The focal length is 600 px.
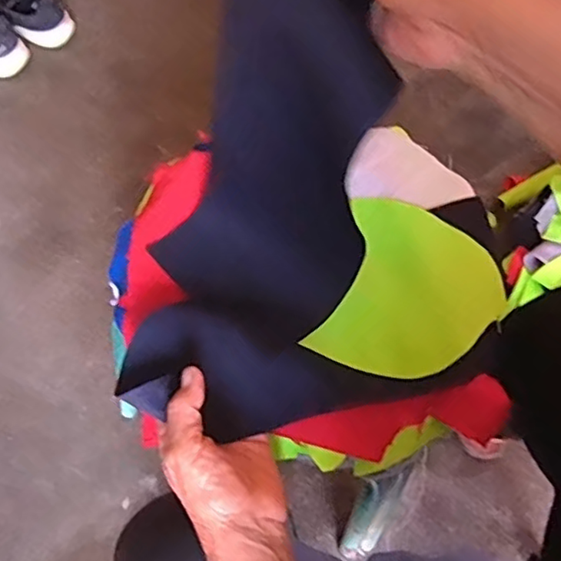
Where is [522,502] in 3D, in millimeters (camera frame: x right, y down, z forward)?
(320, 294, 827)

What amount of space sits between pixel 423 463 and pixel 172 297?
0.54 m

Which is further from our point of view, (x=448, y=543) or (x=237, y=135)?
(x=448, y=543)

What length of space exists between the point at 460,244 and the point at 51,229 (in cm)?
72.7

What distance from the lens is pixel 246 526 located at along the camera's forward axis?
0.35 meters

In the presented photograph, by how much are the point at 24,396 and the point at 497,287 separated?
670 millimetres

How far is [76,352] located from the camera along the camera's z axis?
2.910 ft

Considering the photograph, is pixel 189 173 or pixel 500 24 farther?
pixel 189 173

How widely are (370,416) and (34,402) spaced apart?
1.933 ft

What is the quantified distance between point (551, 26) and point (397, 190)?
0.24m

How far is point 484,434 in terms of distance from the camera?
461mm

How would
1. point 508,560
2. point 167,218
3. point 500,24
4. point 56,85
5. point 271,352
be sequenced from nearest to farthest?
point 500,24, point 271,352, point 167,218, point 508,560, point 56,85

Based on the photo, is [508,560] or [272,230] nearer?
[272,230]

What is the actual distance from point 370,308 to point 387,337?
2.5 centimetres

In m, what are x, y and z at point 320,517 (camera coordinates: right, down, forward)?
(0.053, 0.315, 0.809)

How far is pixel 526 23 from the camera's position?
0.904ft

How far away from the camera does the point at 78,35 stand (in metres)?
1.22

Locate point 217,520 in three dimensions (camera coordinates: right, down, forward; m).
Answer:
(-0.037, 0.141, 0.352)

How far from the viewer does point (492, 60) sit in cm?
29.2

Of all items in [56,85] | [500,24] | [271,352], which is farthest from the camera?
[56,85]

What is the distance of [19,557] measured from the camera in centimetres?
76.3

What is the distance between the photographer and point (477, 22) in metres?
0.28

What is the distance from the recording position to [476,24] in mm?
279
